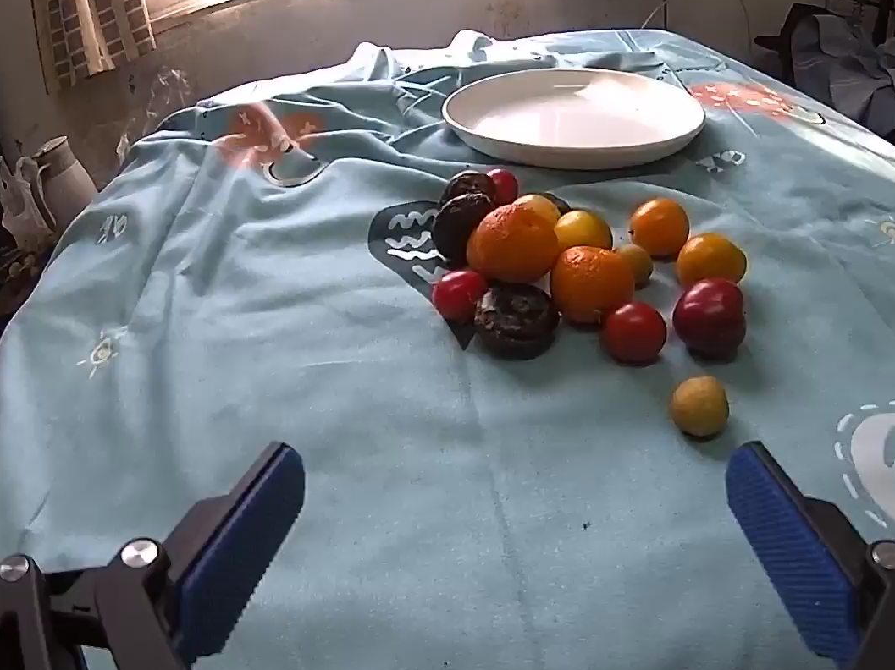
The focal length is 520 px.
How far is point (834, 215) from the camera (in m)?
0.350
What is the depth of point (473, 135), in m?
0.423
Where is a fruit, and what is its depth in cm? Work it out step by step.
Location: (582, 277)
Edges: (549, 282), (634, 291)
Size in pixels = √((634 − 549)² + (291 − 282)²) = 85 px
Physical size ≈ 4.5 cm
Depth = focal length × physical size / size in pixels = 520 × 4.5 / 85 = 27.5 cm
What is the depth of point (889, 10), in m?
1.156
